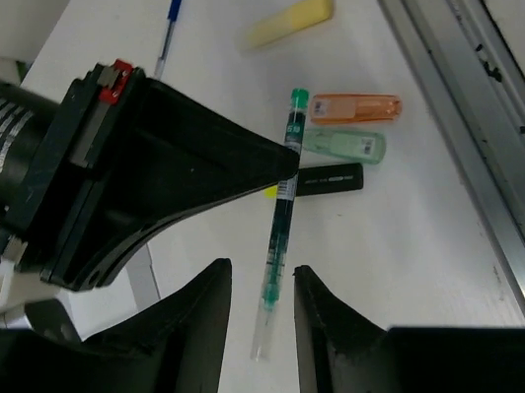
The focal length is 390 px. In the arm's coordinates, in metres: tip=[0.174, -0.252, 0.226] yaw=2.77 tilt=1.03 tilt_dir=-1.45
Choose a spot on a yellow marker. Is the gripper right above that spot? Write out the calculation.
Yellow marker: pixel (312, 11)
Where the gripper would land: (431, 246)
Offset right in the image ≈ -0.103 m
Offset up in the image ≈ 0.214 m
Image right, in the arm's axes = (cos(yaw), sin(yaw)) = (cos(2.77), sin(2.77)) = (-0.932, 0.363)
Image up, in the arm's axes = (-sin(yaw), cos(yaw)) = (-0.363, -0.932)
Move = offset right × image right + offset up × image up = -0.103 × (-0.932, 0.363) + 0.214 × (-0.363, -0.932) = (0.018, -0.237) m
New position = tip + move = (0.174, -0.252) + (0.018, -0.237) = (0.192, -0.489) m
Distance to move = √(0.018² + (-0.237)²) = 0.238 m
Lined up (within 0.02 m)? 0.238 ≥ 0.02, so no
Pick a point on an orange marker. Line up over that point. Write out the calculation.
Orange marker: pixel (330, 107)
Where the gripper would land: (431, 246)
Offset right in the image ≈ -0.086 m
Offset up in the image ≈ 0.123 m
Image right, in the arm's axes = (cos(yaw), sin(yaw)) = (cos(2.77), sin(2.77)) = (-0.932, 0.363)
Image up, in the arm's axes = (-sin(yaw), cos(yaw)) = (-0.363, -0.932)
Move = offset right × image right + offset up × image up = -0.086 × (-0.932, 0.363) + 0.123 × (-0.363, -0.932) = (0.036, -0.146) m
New position = tip + move = (0.174, -0.252) + (0.036, -0.146) = (0.210, -0.398) m
Distance to move = √(0.036² + (-0.146)²) = 0.150 m
Already lined up (within 0.02 m)? 0.150 ≥ 0.02, so no
